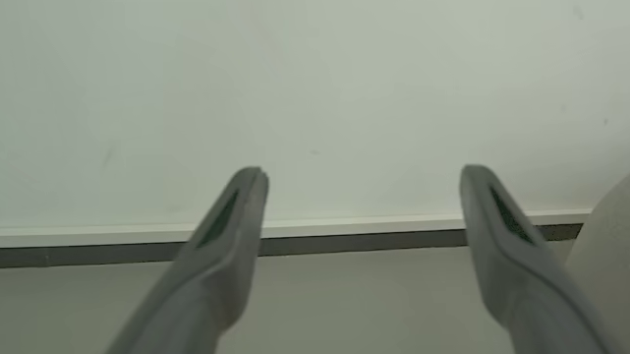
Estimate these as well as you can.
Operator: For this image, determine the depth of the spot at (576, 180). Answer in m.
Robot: 0.819m.
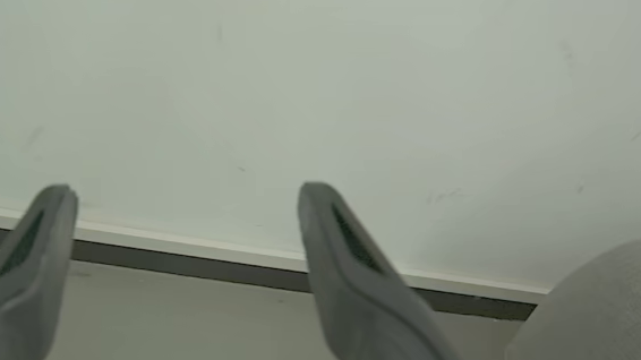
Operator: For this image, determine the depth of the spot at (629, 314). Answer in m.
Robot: 0.605m.
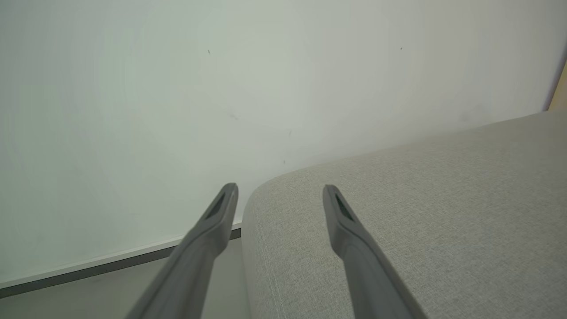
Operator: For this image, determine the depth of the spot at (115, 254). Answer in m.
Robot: 0.681m.
